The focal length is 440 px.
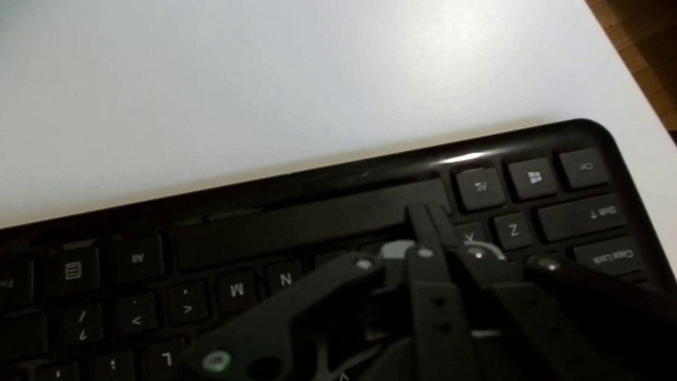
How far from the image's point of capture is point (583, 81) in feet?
0.711

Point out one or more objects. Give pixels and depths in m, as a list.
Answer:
- keyboard (310, 224): 0.177 m

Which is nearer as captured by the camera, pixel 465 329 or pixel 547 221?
pixel 465 329

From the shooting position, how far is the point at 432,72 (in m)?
0.214

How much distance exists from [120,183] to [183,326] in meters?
0.072

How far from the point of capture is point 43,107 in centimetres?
20.0

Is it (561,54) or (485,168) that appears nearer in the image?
(485,168)

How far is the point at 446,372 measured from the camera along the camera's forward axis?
7.4 centimetres

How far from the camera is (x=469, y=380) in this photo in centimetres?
7.2

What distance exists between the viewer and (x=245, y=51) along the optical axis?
0.211 m

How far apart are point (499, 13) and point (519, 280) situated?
6.33 inches

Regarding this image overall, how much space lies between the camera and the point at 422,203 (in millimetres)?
167

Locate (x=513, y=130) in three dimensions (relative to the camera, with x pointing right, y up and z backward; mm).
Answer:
(79, 27, -198)

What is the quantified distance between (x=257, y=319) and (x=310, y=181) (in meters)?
0.094

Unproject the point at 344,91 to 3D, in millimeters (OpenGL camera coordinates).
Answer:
(3, 47, -209)

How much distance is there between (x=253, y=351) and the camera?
0.088 metres

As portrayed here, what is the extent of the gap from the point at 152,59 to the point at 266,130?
64 mm
